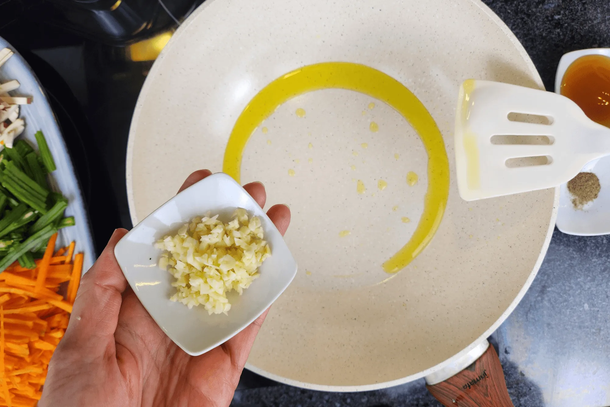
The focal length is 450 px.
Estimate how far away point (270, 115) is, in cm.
33.9
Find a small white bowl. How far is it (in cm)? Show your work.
Location: (159, 280)
Opposite edges: (199, 181), (203, 351)
Apparent size = √((203 - 199)² + (351 - 181)²) = 170 px
Physical size ≈ 9.0 cm
Distance = focal length × physical size / apparent size = 450 × 9.0 / 170 = 23.8 cm
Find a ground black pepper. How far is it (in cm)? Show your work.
Location: (583, 189)
Opposite edges: (574, 207), (591, 172)
Apparent size = √((591 - 574)² + (207 - 172)²) = 39 px
Physical size ≈ 2.7 cm
Distance = focal length × physical size / apparent size = 450 × 2.7 / 39 = 31.2 cm
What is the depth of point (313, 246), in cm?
33.3
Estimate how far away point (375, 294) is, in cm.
32.8
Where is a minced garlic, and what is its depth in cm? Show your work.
Location: (213, 259)
Opposite edges: (172, 284), (262, 230)
Apparent size = √((262 - 172)² + (284 - 230)²) = 105 px
Physical size ≈ 5.4 cm
Distance = focal length × physical size / apparent size = 450 × 5.4 / 105 = 23.1 cm
